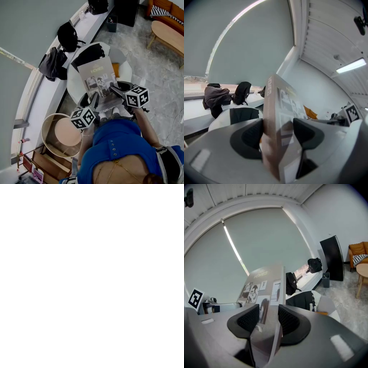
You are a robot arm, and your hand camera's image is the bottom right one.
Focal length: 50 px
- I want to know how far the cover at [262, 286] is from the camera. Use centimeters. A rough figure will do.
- about 13 cm
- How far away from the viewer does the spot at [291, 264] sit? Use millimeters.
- about 1207 mm
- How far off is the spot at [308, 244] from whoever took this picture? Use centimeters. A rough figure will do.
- about 140 cm
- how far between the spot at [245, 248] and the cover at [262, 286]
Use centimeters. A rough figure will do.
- about 100 cm
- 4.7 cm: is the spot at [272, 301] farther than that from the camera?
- yes
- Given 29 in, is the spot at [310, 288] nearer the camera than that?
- no
